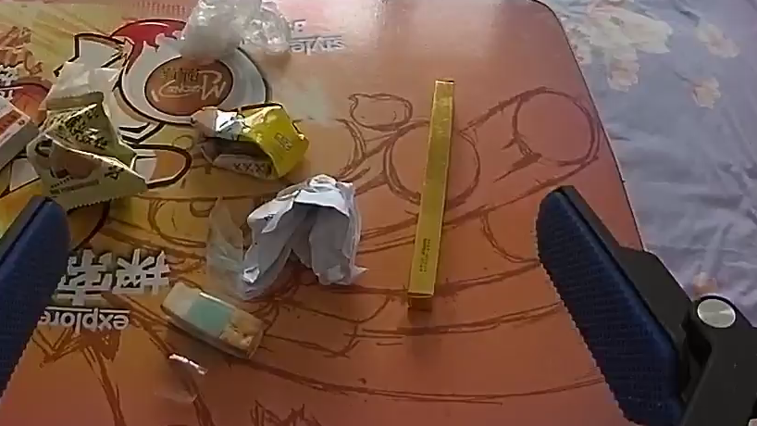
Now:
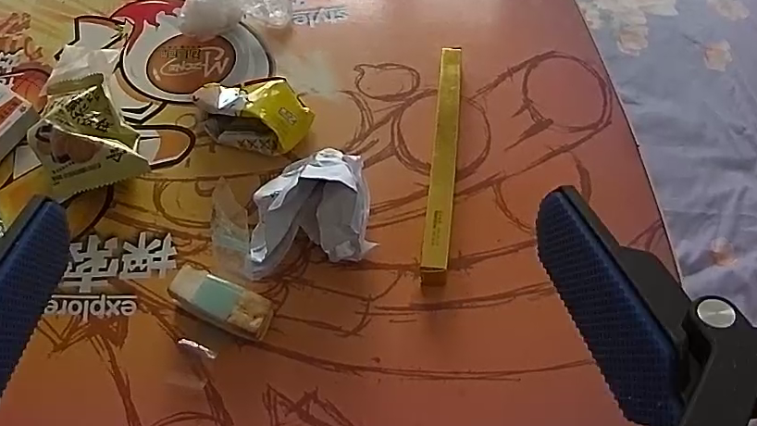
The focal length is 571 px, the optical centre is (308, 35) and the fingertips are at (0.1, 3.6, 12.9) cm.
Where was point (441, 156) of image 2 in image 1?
[431, 186]
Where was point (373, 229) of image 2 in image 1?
[363, 254]
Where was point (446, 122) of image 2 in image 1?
[437, 153]
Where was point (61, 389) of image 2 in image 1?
[52, 398]
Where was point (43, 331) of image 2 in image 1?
[37, 341]
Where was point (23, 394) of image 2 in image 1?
[17, 400]
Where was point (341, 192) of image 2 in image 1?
[334, 217]
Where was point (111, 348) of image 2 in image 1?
[102, 360]
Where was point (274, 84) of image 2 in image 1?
[270, 110]
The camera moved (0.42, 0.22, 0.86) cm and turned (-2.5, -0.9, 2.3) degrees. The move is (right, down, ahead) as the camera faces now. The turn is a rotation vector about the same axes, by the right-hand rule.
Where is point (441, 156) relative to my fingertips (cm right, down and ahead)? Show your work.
Same point in image 1: (431, 186)
Lens distortion: small
With the camera's turn undone = (431, 186) rotated by (2.5, 0.9, -2.3) degrees = (445, 155)
Shift in x = 445 - 441 = 4 px, too small to triangulate
Depth ≈ 29.9 cm
Right of the camera ≈ 7.2 cm
Down from the camera ≈ 6.6 cm
Offset = (right, down, depth) - fingertips = (7.2, 6.6, 29.9) - (0.1, 3.6, 12.9) = (7.1, 3.0, 17.0) cm
Between the fingers? no
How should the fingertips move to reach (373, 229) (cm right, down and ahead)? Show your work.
Same point in image 1: (363, 254)
Lens distortion: small
With the camera's turn undone = (363, 254) rotated by (2.5, 0.9, -2.3) degrees = (379, 224)
Shift in x = 379 - 373 = 6 px, too small to triangulate
Depth ≈ 28.7 cm
Right of the camera ≈ 3.4 cm
Down from the camera ≈ 10.2 cm
Offset = (right, down, depth) - fingertips = (3.4, 10.2, 28.7) - (0.1, 3.6, 12.9) = (3.3, 6.6, 15.8) cm
Between the fingers? no
